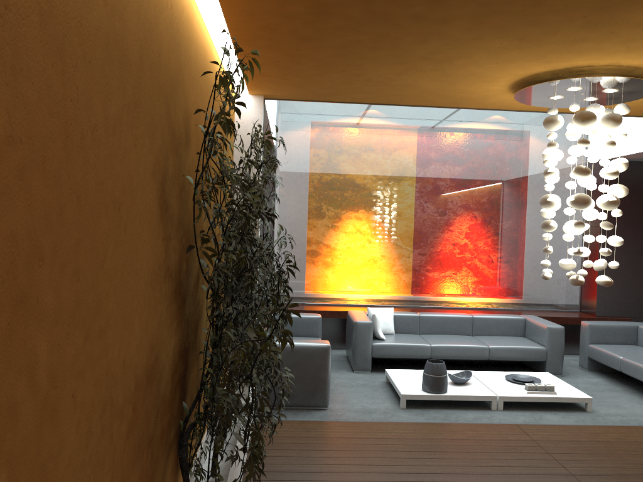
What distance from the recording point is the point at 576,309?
8999 millimetres

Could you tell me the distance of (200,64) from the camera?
3135 mm

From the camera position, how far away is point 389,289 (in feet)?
29.0

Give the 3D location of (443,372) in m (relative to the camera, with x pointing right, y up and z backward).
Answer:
(1.26, -1.36, -5.77)

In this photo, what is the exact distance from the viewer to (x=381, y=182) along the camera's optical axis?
8.77m

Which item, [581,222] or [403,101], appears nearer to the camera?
[581,222]

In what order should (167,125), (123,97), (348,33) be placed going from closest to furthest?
(123,97) → (167,125) → (348,33)

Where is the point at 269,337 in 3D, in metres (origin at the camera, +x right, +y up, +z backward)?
(-0.21, -0.40, -2.28)

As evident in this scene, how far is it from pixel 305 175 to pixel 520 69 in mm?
5051

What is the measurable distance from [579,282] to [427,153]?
5067 millimetres

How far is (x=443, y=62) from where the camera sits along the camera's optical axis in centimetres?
383

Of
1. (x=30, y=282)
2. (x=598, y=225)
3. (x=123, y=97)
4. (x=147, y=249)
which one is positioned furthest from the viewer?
(x=598, y=225)

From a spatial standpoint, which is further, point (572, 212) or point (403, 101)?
point (403, 101)

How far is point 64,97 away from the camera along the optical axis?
4.28 feet

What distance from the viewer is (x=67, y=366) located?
1.38 meters

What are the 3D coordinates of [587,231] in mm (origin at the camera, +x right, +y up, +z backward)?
(4228, 155, -8853)

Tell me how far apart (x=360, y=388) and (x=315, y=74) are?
12.0 ft

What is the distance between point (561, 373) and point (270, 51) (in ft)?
18.7

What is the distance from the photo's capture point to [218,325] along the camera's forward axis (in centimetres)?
289

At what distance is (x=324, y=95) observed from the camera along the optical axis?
16.2ft

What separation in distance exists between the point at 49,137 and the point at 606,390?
23.0ft

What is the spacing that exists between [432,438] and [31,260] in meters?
4.39

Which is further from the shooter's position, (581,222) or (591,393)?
(591,393)
